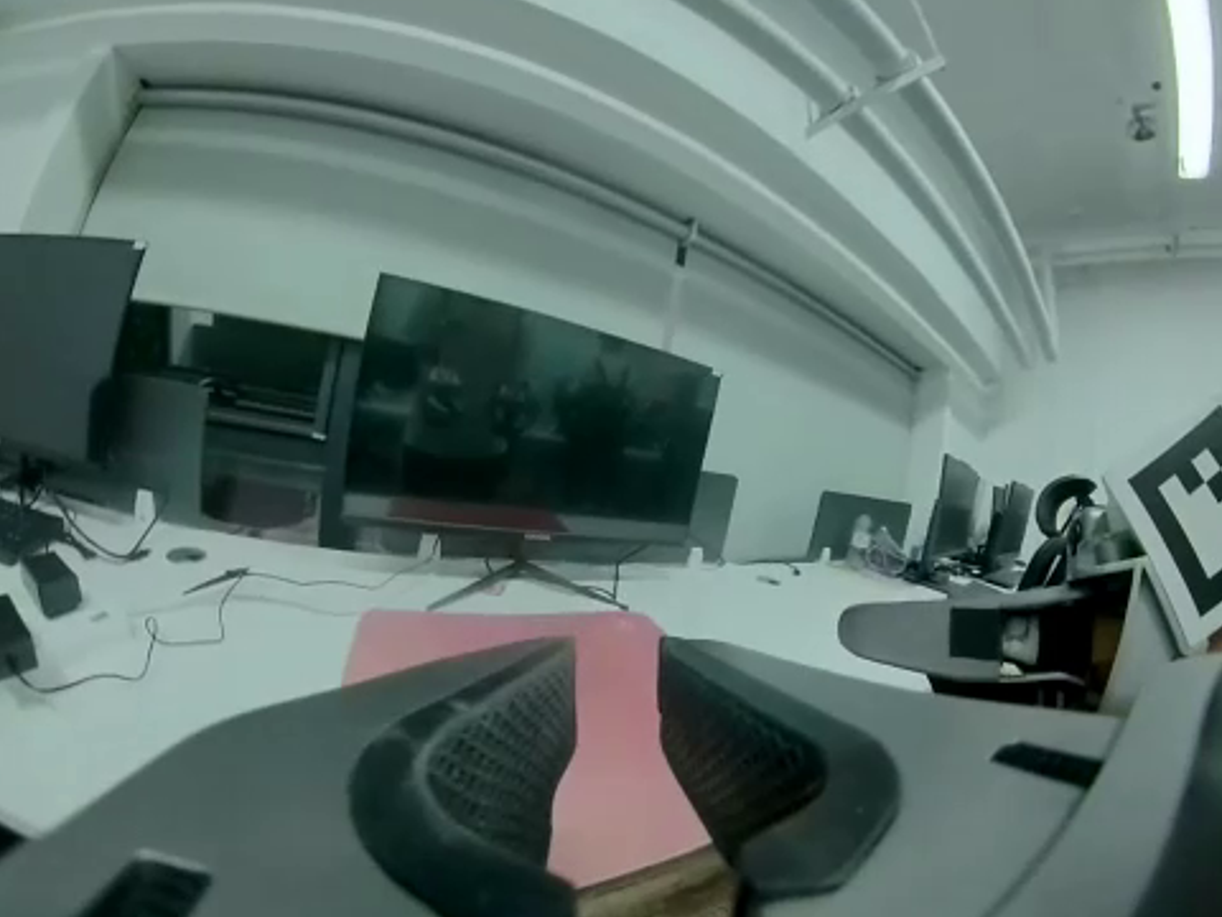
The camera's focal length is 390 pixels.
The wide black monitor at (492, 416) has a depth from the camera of 58 centimeters.
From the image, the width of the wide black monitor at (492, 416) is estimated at 36 centimeters.
